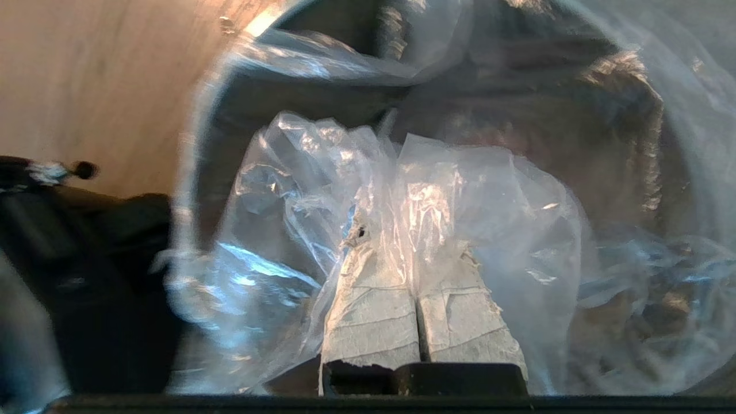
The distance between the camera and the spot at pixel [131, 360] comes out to 40 cm.
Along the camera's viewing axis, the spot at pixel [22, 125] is 75 cm out.
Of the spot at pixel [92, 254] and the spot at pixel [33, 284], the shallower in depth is the spot at pixel [33, 284].
